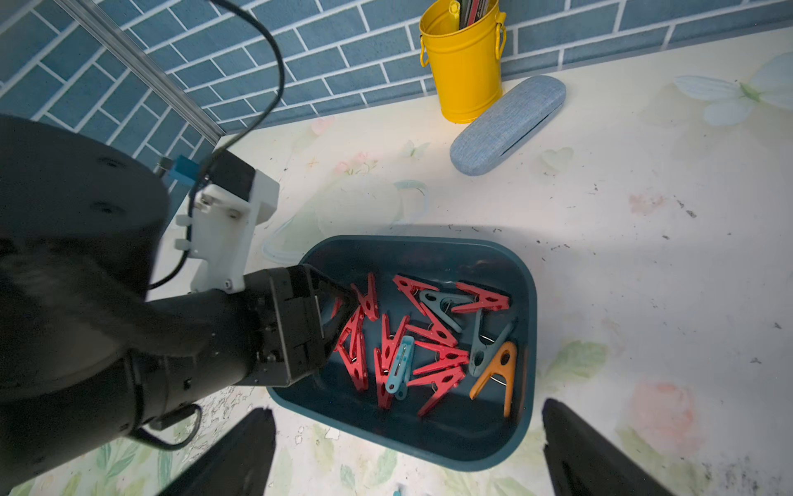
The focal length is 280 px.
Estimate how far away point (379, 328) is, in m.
0.322
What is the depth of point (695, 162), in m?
0.285
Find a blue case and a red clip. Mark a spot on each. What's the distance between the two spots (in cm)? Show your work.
Blue case: pixel (530, 106), depth ≈ 34.3 cm
Red clip: pixel (494, 302), depth ≈ 28.0 cm
Gap across the image ≈ 22.6 cm
Depth gap = 34.3 − 28.0 = 6.3 cm
Straight-line distance = √(gap across the image² + depth gap²) = √(22.6² + 6.3²) = 23.5 cm
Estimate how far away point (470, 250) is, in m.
0.267
